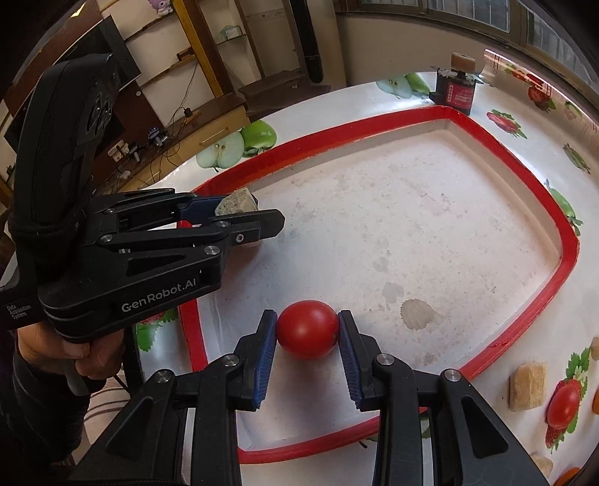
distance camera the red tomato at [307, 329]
10.2cm.

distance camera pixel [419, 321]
12.4cm.

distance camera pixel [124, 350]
11.6cm.

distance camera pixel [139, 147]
125.7cm.

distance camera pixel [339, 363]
12.3cm.

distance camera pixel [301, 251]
16.2cm.

